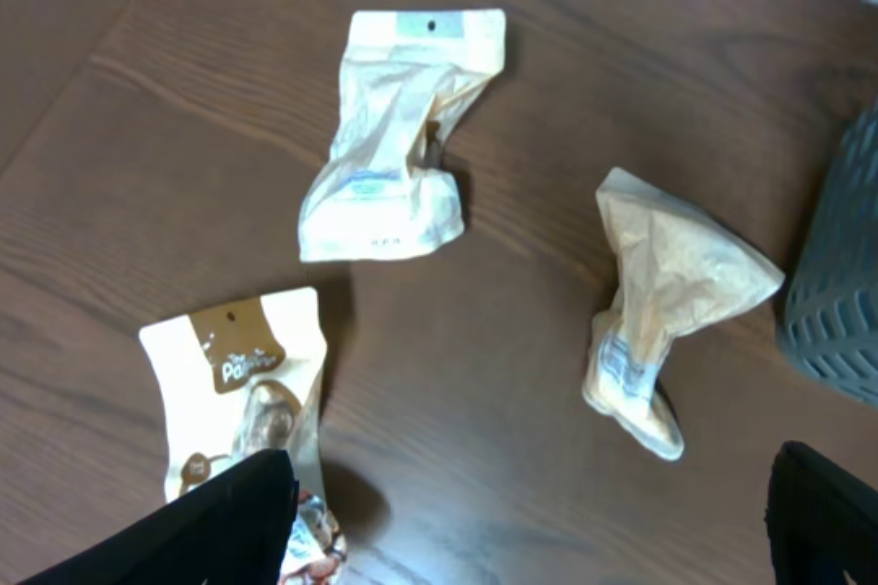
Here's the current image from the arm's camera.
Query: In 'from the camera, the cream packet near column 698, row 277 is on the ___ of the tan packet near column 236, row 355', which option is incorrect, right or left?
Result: Left.
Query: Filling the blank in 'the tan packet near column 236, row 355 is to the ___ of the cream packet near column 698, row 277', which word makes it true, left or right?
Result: Left.
